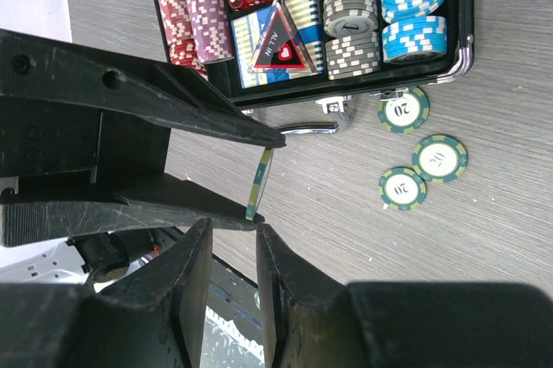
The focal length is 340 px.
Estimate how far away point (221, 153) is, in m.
0.436
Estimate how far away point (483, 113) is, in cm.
24.5
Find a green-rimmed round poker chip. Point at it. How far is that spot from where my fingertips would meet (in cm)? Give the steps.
Where the fingertips would meet: pixel (231, 227), depth ≈ 14.9 cm
Green-rimmed round poker chip: pixel (438, 153), depth ≈ 26.9 cm
Forward = object depth − fingertip depth = 26.9 − 14.9 = 12.0 cm
Right of the fingertips ≈ 16.3 cm
Down from the fingertips ≈ -4.6 cm
Straight-line distance = √(forward² + right² + down²) = √(12.0² + 16.3² + (-4.6)²) = 20.8 cm
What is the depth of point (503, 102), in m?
0.235
